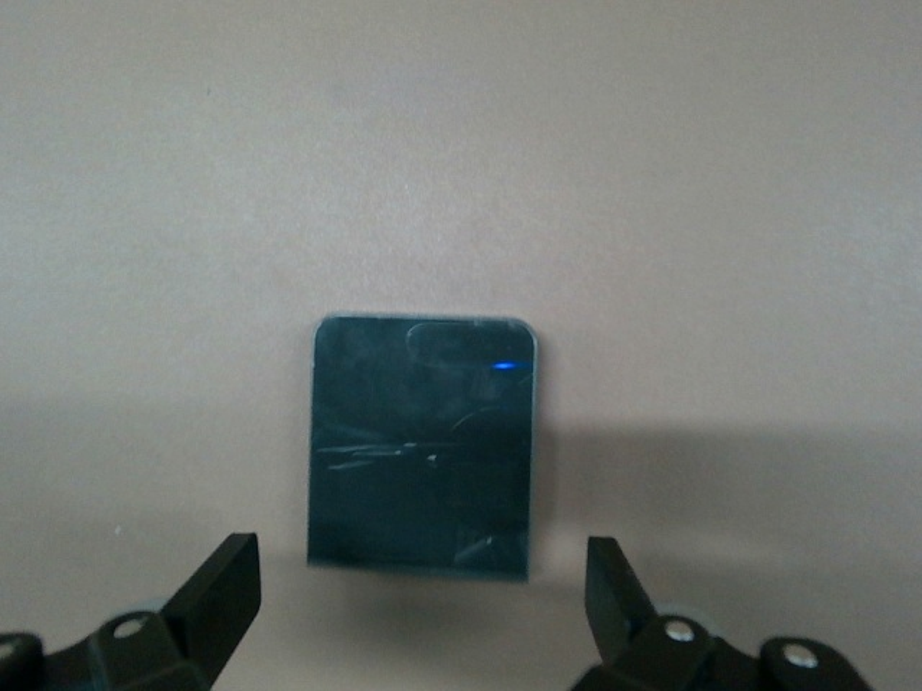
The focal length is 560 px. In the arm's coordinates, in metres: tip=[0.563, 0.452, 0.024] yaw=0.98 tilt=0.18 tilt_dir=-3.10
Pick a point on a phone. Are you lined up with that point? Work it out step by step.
Phone: at (419, 446)
Going straight down, the gripper lands at: (435, 534)
Offset right in the picture ≈ -0.005 m
Offset up in the picture ≈ 0.028 m
Picture right, in the arm's axes = (cos(yaw), sin(yaw)) = (cos(0.98), sin(0.98)) = (0.557, 0.830)
Picture up, in the arm's axes = (-sin(yaw), cos(yaw)) = (-0.830, 0.557)
Move = offset right × picture right + offset up × picture up = -0.005 × (0.557, 0.830) + 0.028 × (-0.830, 0.557) = (-0.026, 0.011) m
Goal = tip + move = (0.563, 0.452) + (-0.026, 0.011) = (0.537, 0.463) m
Length of the move = √((-0.026)² + 0.011²) = 0.028 m
Lined up (within 0.02 m)? 0.028 ≥ 0.02, so no
